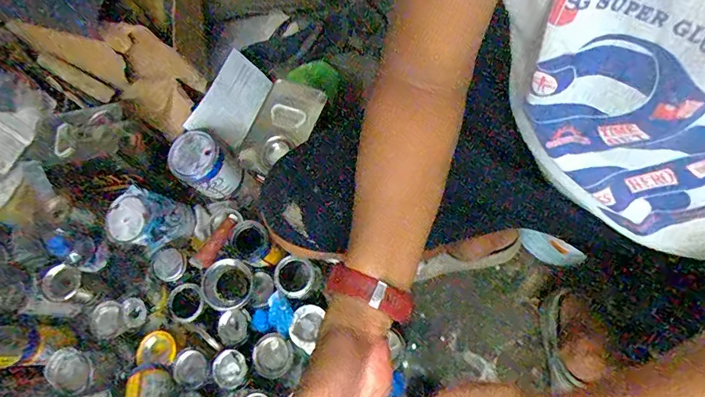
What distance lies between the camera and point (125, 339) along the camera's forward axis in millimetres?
809

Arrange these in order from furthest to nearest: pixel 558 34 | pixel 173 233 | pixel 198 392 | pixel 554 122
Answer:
1. pixel 173 233
2. pixel 198 392
3. pixel 554 122
4. pixel 558 34

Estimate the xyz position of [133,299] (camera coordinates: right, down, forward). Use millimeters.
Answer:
(-420, 194, 830)

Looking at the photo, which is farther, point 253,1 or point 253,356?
point 253,1

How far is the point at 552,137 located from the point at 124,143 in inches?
29.82

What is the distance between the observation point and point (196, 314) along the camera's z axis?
807 mm

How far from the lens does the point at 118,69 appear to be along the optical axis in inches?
34.11

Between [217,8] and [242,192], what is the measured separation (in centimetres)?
37.6

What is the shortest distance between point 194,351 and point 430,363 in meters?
0.437

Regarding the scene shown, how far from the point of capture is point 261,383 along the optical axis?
758mm

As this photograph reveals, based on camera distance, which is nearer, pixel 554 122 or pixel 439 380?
pixel 554 122

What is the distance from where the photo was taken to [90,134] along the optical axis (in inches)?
30.30

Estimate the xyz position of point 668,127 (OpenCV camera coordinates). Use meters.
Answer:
(0.209, -0.047, 0.286)

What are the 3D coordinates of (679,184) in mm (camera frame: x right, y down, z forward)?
(257, -11, 340)

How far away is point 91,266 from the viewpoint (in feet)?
2.603

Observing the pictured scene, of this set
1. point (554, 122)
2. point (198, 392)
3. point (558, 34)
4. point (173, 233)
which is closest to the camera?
point (558, 34)

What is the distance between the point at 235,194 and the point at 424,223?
63.6cm

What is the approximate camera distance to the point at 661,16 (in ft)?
0.785

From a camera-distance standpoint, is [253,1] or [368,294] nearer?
[368,294]

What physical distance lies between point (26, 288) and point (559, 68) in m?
0.895

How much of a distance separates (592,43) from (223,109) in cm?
76.7

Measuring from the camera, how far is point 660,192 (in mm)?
356

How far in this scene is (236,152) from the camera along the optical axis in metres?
0.899
